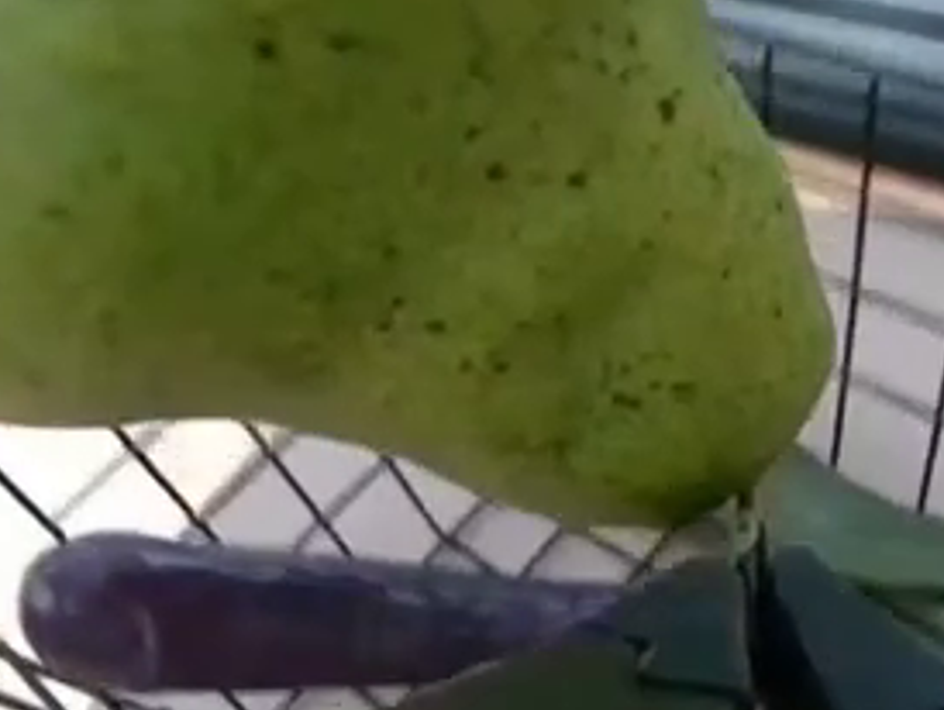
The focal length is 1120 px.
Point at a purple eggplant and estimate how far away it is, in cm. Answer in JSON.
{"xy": [153, 611], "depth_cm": 23.9}
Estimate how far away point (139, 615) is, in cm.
23.8
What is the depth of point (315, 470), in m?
0.376
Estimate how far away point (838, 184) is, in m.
0.400
